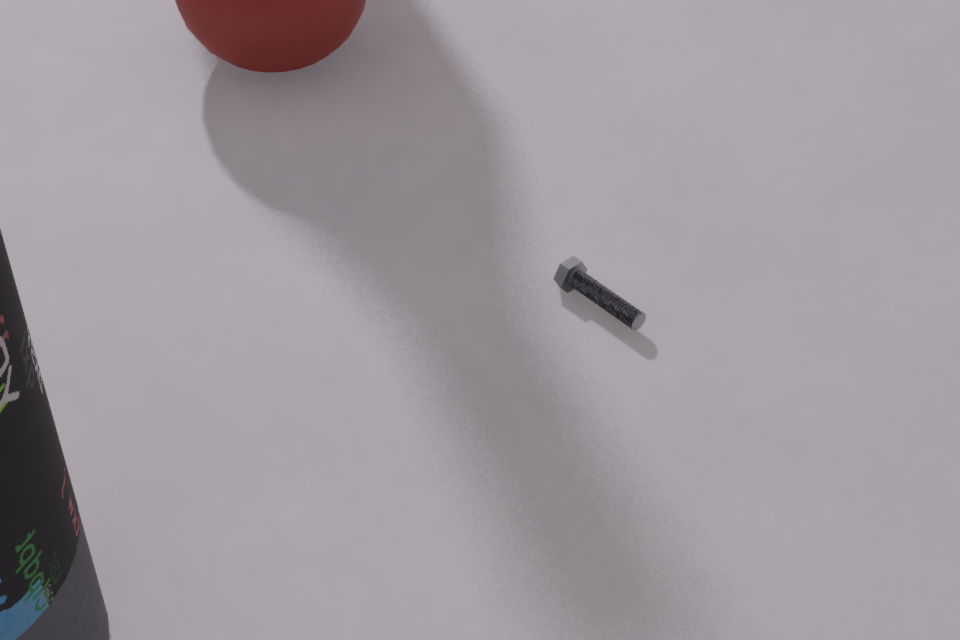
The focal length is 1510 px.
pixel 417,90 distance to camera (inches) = 20.9
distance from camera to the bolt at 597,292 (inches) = 17.4
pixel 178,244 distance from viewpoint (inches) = 18.4
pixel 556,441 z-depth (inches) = 16.0
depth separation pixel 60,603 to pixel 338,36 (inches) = 7.7
